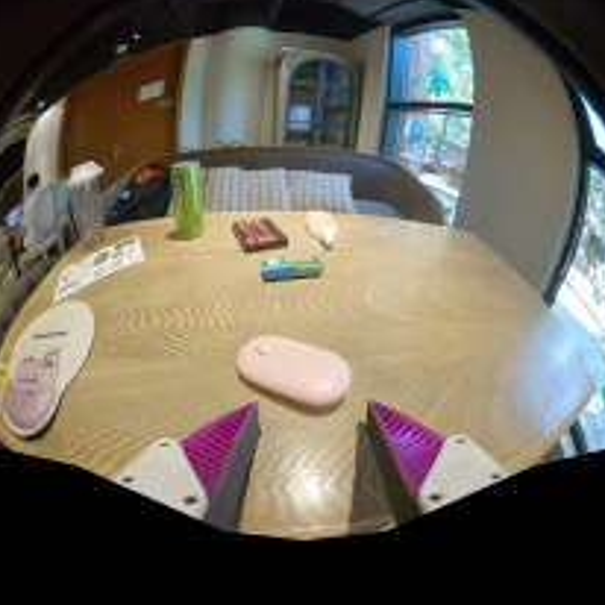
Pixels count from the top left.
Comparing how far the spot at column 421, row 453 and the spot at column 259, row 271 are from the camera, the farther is the spot at column 259, row 271.
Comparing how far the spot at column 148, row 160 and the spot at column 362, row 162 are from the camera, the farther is the spot at column 148, row 160.
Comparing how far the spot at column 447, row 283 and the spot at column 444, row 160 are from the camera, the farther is the spot at column 444, row 160.
